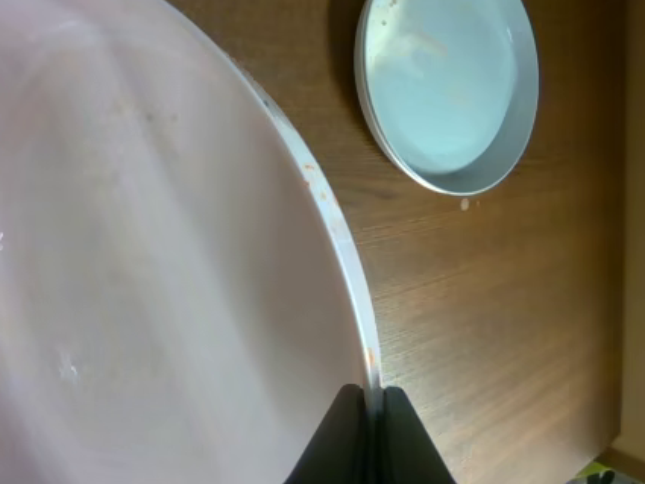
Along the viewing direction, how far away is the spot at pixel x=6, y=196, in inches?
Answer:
6.3 inches
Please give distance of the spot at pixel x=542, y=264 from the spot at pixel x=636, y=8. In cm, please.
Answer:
32.3 centimeters
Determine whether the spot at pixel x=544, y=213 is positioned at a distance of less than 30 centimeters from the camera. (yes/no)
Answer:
no
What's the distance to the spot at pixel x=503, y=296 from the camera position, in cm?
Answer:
45.9 centimeters
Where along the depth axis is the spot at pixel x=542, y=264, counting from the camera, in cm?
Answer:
48.9 centimeters
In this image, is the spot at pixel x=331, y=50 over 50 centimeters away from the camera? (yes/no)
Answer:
no
